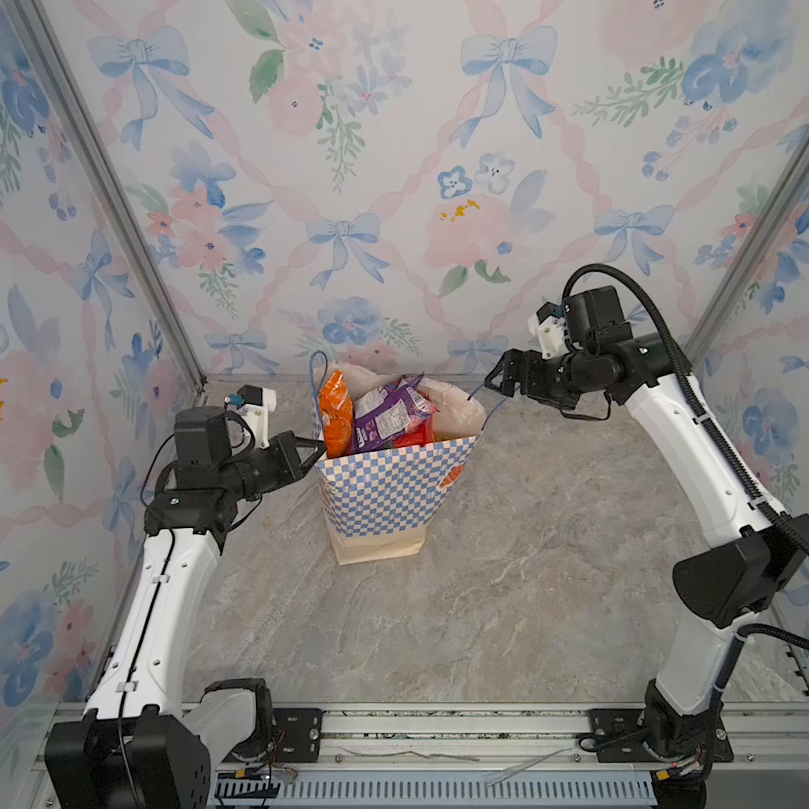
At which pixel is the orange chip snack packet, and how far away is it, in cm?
(338, 406), 83.9 cm
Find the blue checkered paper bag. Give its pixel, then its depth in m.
(381, 503), 0.812 m
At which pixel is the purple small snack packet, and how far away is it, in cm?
(382, 414), 84.1 cm
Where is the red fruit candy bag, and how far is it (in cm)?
(425, 431), 79.9 cm
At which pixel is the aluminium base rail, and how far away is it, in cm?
(489, 746), 75.0 cm
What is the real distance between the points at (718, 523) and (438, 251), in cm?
73.4
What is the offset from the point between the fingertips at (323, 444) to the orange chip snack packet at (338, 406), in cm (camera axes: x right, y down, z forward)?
1.1, -6.2, 7.8
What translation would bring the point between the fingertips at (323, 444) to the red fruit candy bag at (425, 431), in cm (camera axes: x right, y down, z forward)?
15.6, -1.9, 3.8
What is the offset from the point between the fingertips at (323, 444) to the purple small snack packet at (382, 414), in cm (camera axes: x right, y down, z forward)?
8.6, -4.8, 8.0
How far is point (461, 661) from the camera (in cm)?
82.7
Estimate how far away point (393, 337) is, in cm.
118.0
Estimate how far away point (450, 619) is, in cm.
87.1
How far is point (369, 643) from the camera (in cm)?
84.5
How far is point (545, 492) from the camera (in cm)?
103.0
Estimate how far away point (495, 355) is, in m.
1.222
